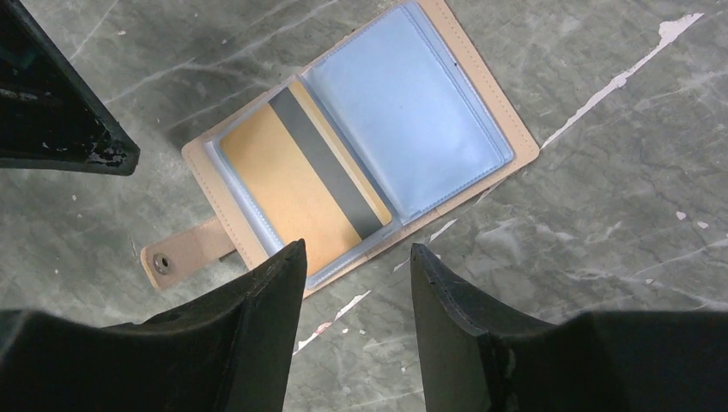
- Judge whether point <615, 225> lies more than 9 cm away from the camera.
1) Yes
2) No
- 1
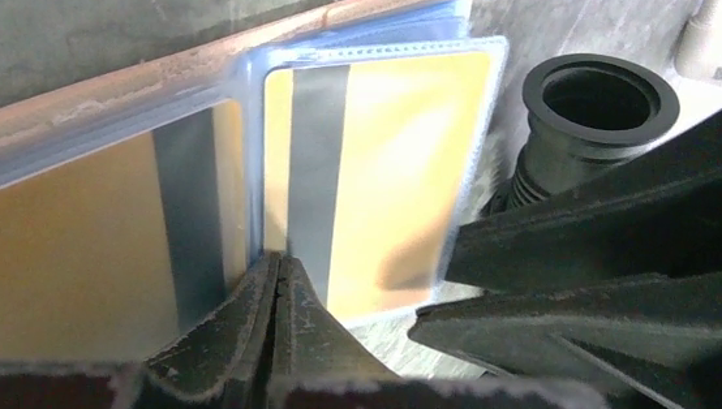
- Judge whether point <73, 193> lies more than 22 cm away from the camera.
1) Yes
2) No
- 2
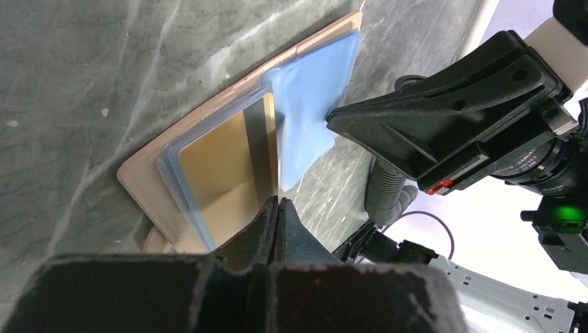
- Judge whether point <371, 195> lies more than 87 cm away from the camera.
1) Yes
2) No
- 2
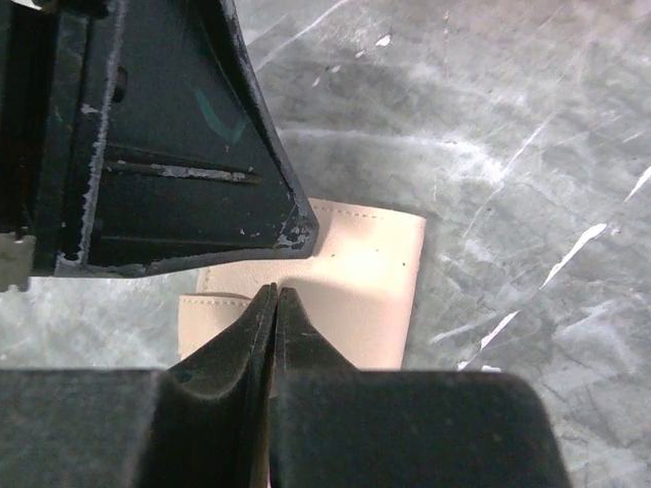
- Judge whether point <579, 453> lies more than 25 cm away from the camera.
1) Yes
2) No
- 2
